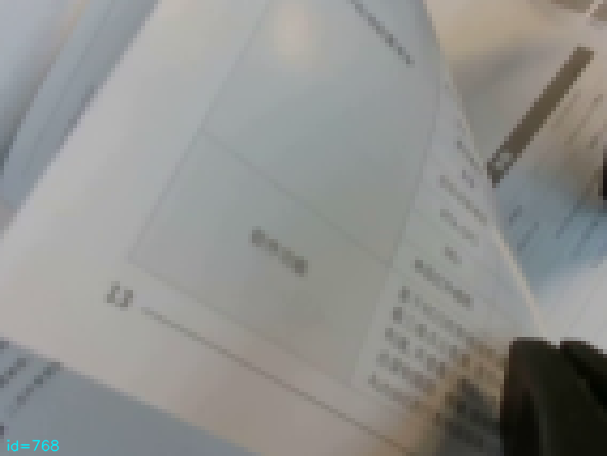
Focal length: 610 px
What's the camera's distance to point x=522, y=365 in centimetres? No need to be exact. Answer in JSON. {"value_cm": 10}
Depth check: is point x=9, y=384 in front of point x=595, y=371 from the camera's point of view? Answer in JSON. {"value": false}
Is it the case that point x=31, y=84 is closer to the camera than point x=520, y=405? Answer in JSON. {"value": false}
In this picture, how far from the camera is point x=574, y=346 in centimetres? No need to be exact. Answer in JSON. {"value_cm": 11}
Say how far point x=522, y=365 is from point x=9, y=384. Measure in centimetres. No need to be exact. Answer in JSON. {"value_cm": 20}
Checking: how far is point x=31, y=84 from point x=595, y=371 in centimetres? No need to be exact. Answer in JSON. {"value_cm": 27}
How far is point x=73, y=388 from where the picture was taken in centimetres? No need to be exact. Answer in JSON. {"value_cm": 23}
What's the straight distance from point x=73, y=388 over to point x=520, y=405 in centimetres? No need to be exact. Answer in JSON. {"value_cm": 18}
